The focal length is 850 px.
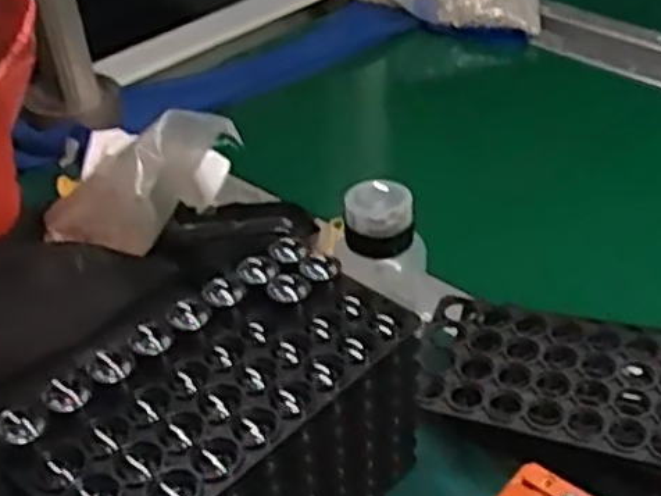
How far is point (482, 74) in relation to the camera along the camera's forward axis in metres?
0.98

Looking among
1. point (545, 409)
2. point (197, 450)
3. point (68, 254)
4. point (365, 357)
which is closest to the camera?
point (197, 450)

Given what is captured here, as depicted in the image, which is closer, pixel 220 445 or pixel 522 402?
pixel 220 445

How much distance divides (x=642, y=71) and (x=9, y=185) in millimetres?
645

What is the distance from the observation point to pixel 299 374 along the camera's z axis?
1.364ft

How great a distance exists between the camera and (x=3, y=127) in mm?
607

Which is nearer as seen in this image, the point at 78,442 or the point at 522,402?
the point at 78,442

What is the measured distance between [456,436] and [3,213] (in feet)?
1.25

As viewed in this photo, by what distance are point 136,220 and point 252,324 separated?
0.774ft

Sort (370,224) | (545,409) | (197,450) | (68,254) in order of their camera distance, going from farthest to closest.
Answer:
1. (68,254)
2. (370,224)
3. (545,409)
4. (197,450)

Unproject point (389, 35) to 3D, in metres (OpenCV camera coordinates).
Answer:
(0.071, -0.245, 1.006)

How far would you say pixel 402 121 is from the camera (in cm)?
103.2

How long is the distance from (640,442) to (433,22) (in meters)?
0.66

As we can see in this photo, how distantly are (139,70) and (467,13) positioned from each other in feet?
1.21

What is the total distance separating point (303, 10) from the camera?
1.09m

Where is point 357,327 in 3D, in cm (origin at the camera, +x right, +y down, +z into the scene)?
(1.5, 4.2, 44.3)

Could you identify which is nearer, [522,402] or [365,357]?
[365,357]

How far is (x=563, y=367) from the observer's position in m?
0.50

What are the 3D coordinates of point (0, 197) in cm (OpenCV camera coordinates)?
(-24.0, -3.5, 65.4)

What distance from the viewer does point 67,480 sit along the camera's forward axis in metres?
0.37

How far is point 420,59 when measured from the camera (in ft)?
3.22

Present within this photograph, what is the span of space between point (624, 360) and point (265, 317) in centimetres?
22.3

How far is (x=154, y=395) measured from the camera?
0.41 m
